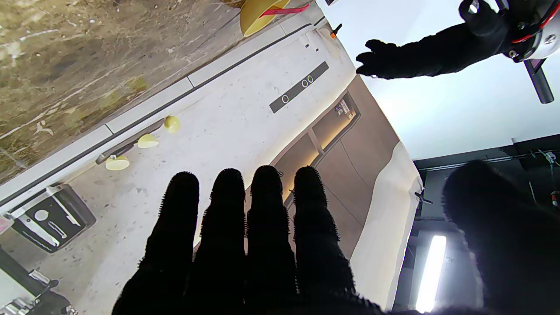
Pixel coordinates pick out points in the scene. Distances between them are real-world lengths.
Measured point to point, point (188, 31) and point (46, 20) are 8 inches apart.
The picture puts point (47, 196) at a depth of 18 inches.
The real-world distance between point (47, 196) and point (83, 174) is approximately 3 inches.
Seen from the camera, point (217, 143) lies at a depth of 27 inches.
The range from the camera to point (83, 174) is 20 inches.
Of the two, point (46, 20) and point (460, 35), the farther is point (460, 35).
